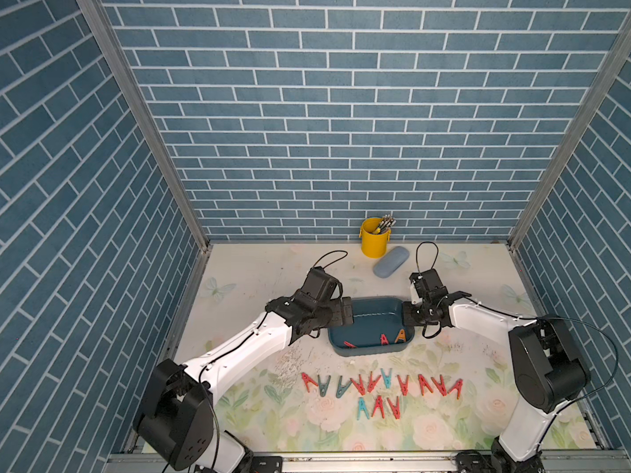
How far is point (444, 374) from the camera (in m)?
0.910
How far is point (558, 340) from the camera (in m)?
0.515
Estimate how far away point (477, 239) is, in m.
1.269
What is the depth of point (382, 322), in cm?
102.5
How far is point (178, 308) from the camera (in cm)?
109.4
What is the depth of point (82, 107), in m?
0.685
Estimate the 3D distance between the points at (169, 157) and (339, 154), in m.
0.517
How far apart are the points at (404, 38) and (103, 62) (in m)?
0.706
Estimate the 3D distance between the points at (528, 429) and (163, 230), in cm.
107.2
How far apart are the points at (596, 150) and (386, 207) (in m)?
0.604
